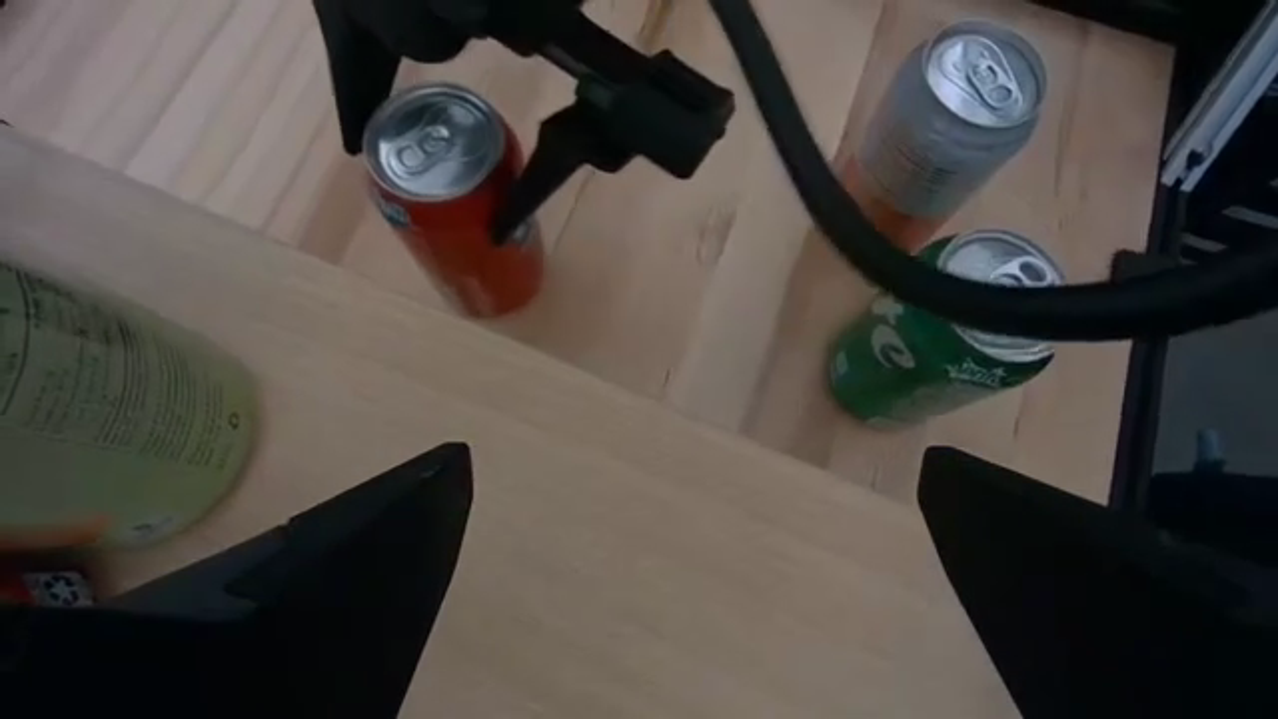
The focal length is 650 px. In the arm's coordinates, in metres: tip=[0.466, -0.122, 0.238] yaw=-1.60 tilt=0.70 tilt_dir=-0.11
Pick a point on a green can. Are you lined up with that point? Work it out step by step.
Green can: pixel (915, 366)
Spot straight below the gripper: (658, 531)
Offset right in the image ≈ 0.109 m
Offset up in the image ≈ 0.070 m
Image right, in the arm's axes = (cos(yaw), sin(yaw)) = (cos(-1.60), sin(-1.60)) = (-0.029, -1.000)
Image up, in the arm's axes = (-sin(yaw), cos(yaw)) = (1.000, -0.029)
Move = offset right × image right + offset up × image up = 0.109 × (-0.029, -1.000) + 0.070 × (1.000, -0.029) = (0.067, -0.111) m
Goal = tip + move = (0.466, -0.122) + (0.067, -0.111) = (0.533, -0.233) m
Distance to move = √(0.067² + (-0.111)²) = 0.130 m
Lined up (within 0.02 m)? 0.130 ≥ 0.02, so no
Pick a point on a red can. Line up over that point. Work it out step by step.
Red can: pixel (442, 142)
Spot straight below the gripper: (658, 531)
Offset right in the image ≈ -0.081 m
Offset up in the image ≈ 0.146 m
Image right, in the arm's axes = (cos(yaw), sin(yaw)) = (cos(-1.60), sin(-1.60)) = (-0.029, -1.000)
Image up, in the arm's axes = (-sin(yaw), cos(yaw)) = (1.000, -0.029)
Move = offset right × image right + offset up × image up = -0.081 × (-0.029, -1.000) + 0.146 × (1.000, -0.029) = (0.148, 0.077) m
Goal = tip + move = (0.466, -0.122) + (0.148, 0.077) = (0.614, -0.045) m
Distance to move = √(0.148² + 0.077²) = 0.167 m
Lined up before the move (within 0.02 m)? 0.167 ≥ 0.02, so no
